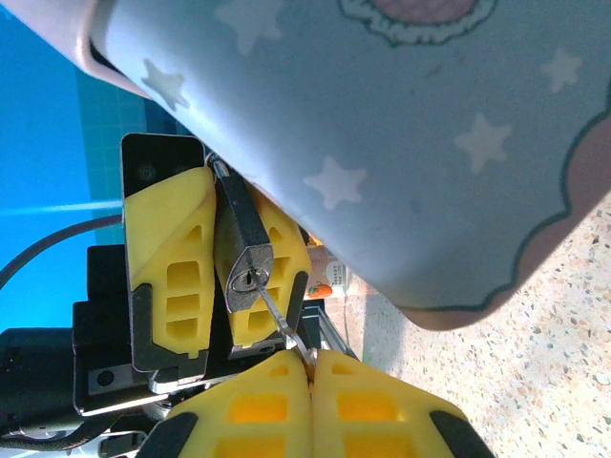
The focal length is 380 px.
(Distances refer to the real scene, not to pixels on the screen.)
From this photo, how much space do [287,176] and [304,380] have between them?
1.61 inches

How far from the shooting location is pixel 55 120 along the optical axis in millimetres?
656

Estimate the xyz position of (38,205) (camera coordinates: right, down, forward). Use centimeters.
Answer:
(-47.6, -4.8, 65.7)

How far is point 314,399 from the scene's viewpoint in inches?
2.66

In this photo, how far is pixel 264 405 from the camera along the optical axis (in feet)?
0.239

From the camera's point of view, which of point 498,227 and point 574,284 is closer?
point 498,227

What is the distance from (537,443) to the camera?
15.9cm

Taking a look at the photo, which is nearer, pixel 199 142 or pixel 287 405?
pixel 287 405

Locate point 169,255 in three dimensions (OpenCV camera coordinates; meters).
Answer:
(-0.039, 0.006, 0.105)

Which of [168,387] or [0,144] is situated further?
[0,144]

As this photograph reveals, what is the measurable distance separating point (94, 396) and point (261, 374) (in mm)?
104

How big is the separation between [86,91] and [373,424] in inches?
30.67

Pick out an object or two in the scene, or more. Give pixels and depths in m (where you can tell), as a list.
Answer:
- key [280, 319]
- tin [382, 144]: 0.054 m

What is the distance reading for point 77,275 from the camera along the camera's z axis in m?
0.676

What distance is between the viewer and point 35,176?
65.4 cm

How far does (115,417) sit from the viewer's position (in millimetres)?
209

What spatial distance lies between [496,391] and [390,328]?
0.494ft

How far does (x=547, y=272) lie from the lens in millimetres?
146
